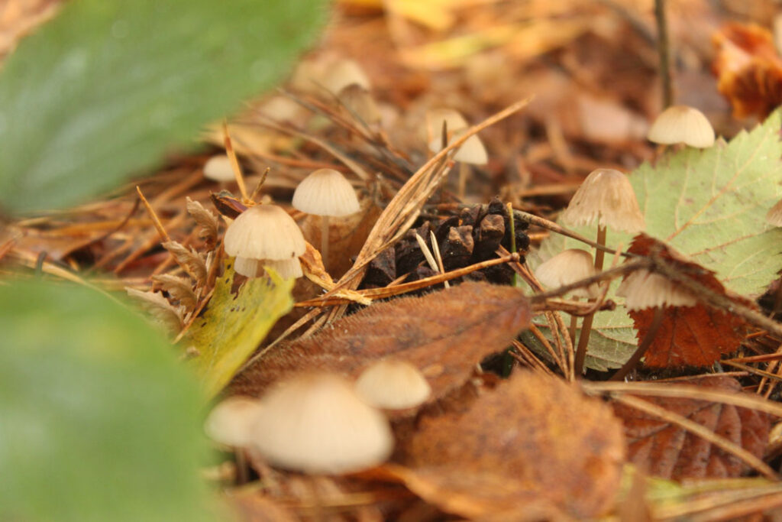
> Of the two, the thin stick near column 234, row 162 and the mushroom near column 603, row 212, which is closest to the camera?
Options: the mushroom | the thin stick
the mushroom
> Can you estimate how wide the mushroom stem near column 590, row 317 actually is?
0.2 cm
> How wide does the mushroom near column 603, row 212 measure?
1.5 cm
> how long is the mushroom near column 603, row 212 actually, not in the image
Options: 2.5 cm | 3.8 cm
3.8 cm
